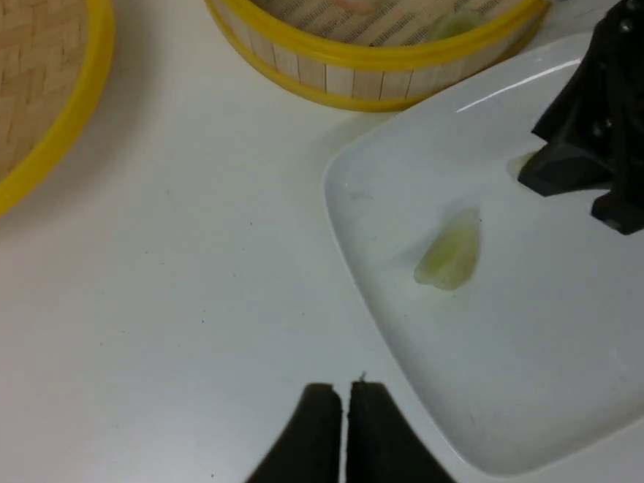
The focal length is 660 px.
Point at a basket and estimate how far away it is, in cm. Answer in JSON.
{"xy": [355, 61], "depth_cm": 38.6}
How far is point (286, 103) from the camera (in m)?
0.453
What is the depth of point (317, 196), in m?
0.439
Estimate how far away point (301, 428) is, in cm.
9.6
